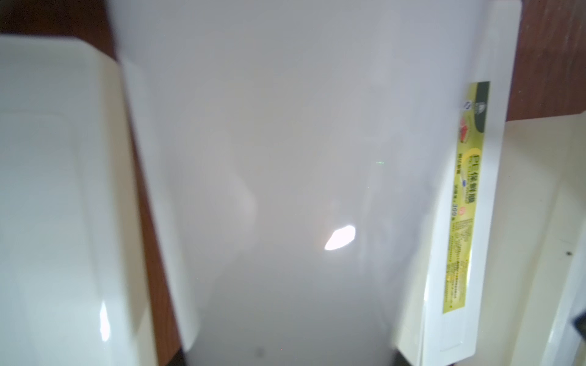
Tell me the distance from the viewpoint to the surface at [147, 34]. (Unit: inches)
roughly 5 in
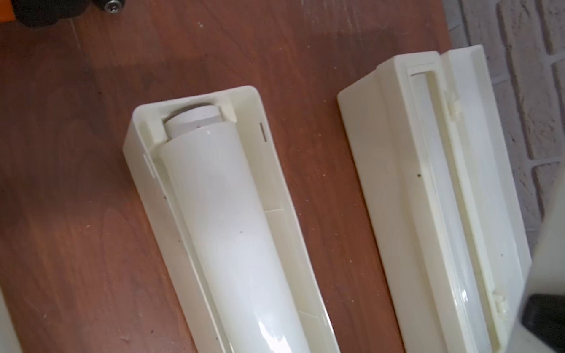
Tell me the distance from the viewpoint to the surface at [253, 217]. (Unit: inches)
roughly 7 in
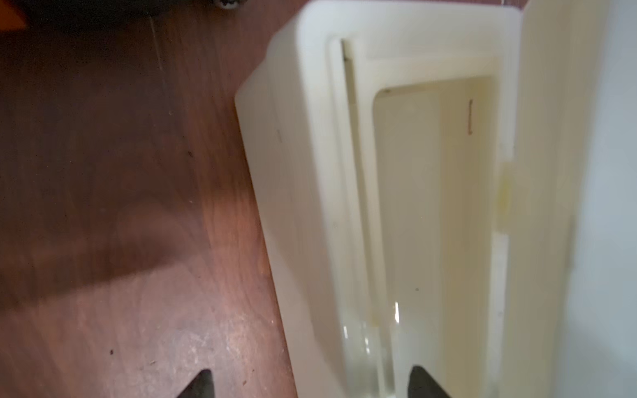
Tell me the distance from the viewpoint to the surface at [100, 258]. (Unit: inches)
roughly 4 in
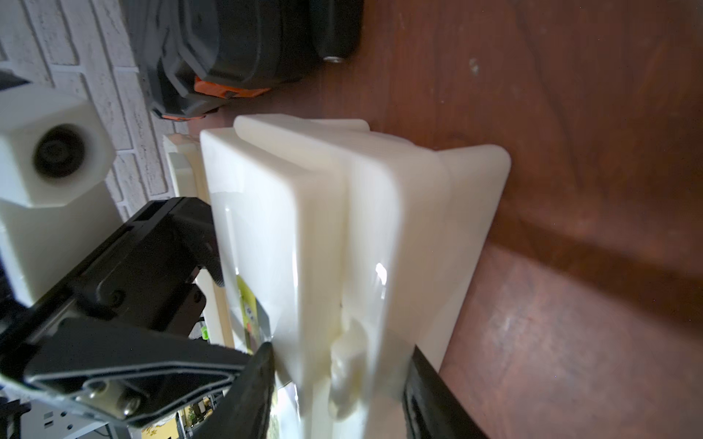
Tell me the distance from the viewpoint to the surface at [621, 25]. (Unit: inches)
roughly 3 in
